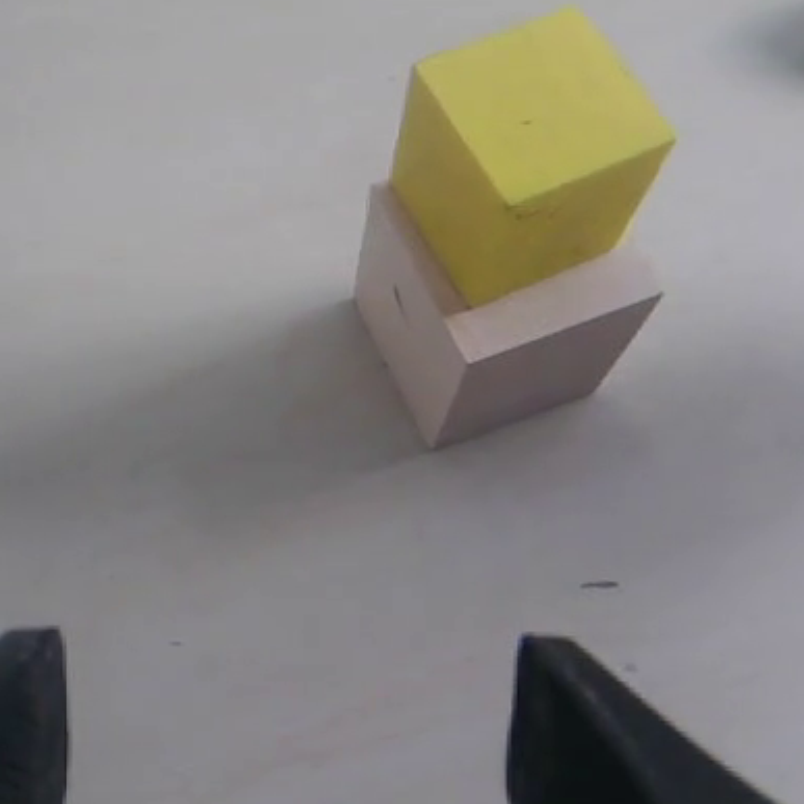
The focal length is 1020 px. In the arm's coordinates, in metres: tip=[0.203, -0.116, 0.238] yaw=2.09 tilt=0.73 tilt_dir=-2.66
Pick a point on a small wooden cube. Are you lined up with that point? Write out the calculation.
Small wooden cube: pixel (489, 366)
Going straight down, the gripper lands at: (268, 793)
Offset right in the picture: about 0.074 m
Offset up in the picture: about 0.138 m
Picture right, in the arm's axes = (cos(yaw), sin(yaw)) = (cos(2.09), sin(2.09)) = (-0.496, 0.868)
Picture up, in the arm's axes = (-sin(yaw), cos(yaw)) = (-0.868, -0.496)
Move = offset right * picture right + offset up * picture up = 0.074 * (-0.496, 0.868) + 0.138 * (-0.868, -0.496) = (-0.156, -0.004) m
New position = tip + move = (0.203, -0.116) + (-0.156, -0.004) = (0.047, -0.120) m
Distance to move = sqrt((-0.156)^2 + (-0.004)^2) = 0.156 m
Lined up (within 0.02 m)? 0.156 >= 0.02, so no
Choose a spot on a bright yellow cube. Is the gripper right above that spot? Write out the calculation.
Bright yellow cube: pixel (530, 150)
Going straight down, the gripper lands at: (268, 793)
Offset right in the picture: about 0.075 m
Offset up in the picture: about 0.177 m
Picture right, in the arm's axes = (cos(yaw), sin(yaw)) = (cos(2.09), sin(2.09)) = (-0.496, 0.868)
Picture up, in the arm's axes = (-sin(yaw), cos(yaw)) = (-0.868, -0.496)
Move = offset right * picture right + offset up * picture up = 0.075 * (-0.496, 0.868) + 0.177 * (-0.868, -0.496) = (-0.191, -0.023) m
New position = tip + move = (0.203, -0.116) + (-0.191, -0.023) = (0.012, -0.139) m
Distance to move = sqrt((-0.191)^2 + (-0.023)^2) = 0.192 m
Lined up (within 0.02 m)? 0.192 >= 0.02, so no
